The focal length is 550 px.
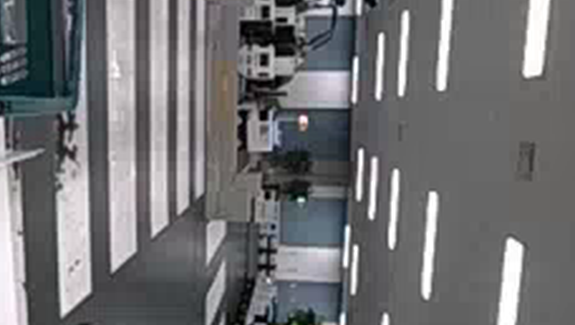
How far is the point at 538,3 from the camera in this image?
4.05 meters

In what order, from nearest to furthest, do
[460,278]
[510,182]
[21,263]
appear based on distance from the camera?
[21,263], [510,182], [460,278]

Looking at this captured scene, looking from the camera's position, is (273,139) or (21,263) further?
(273,139)

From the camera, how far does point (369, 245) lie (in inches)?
423.46

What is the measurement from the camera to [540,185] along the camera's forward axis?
3.89 m

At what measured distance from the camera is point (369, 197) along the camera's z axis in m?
11.34

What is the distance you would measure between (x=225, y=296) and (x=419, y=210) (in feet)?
11.75

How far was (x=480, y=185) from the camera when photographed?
502.6cm

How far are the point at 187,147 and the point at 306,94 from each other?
8.14 meters

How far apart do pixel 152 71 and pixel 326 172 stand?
31.268ft

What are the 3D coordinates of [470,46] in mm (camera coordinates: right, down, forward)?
(1665, -1071, 5524)

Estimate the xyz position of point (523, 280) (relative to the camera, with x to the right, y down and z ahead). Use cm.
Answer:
(161.3, 83.6, 405.9)

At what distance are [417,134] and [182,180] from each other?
358.1cm

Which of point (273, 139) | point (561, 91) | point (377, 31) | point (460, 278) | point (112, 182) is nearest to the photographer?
point (112, 182)

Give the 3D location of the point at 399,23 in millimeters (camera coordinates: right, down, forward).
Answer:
(1685, -2143, 9058)

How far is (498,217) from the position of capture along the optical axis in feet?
15.07

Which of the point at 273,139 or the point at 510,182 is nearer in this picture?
the point at 510,182

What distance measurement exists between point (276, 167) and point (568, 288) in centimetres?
1012.7

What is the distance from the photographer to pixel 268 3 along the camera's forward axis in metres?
8.95

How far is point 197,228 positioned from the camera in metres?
6.18

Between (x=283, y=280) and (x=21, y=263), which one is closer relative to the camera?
(x=21, y=263)

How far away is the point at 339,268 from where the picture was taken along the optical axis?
13.26 m

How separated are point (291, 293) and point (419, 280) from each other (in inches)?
267.32
